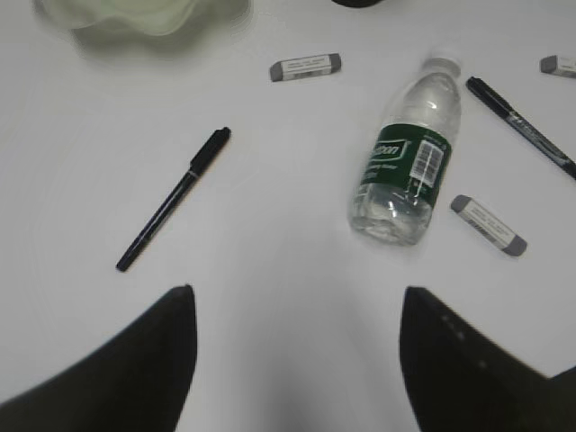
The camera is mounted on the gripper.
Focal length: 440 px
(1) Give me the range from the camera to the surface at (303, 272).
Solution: Roughly 13.8 inches.
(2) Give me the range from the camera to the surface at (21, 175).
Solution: Roughly 14.1 inches.
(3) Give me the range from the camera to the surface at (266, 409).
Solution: Roughly 12.6 inches.
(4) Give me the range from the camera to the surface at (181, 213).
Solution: Roughly 14.1 inches.
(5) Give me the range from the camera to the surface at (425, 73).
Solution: Roughly 14.4 inches.
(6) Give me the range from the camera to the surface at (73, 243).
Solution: Roughly 13.6 inches.
